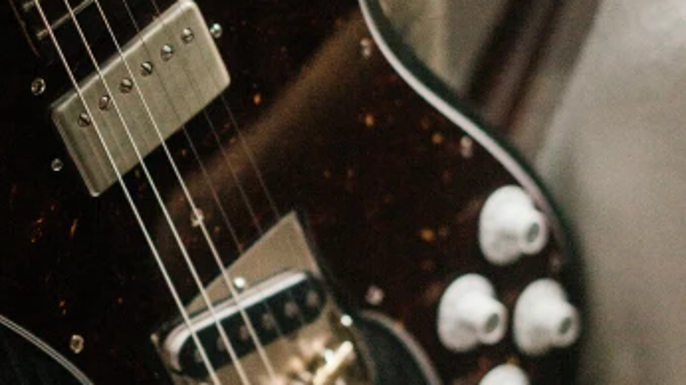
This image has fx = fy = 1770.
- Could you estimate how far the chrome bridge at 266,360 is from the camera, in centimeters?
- 68.8 centimeters.
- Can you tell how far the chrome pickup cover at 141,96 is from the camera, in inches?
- 24.8 inches.
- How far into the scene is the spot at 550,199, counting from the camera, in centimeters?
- 78.5 centimeters.
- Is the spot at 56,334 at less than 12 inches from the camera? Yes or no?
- No.
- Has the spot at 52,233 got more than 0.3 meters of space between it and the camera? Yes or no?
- Yes.
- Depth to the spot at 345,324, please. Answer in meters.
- 0.717 meters.
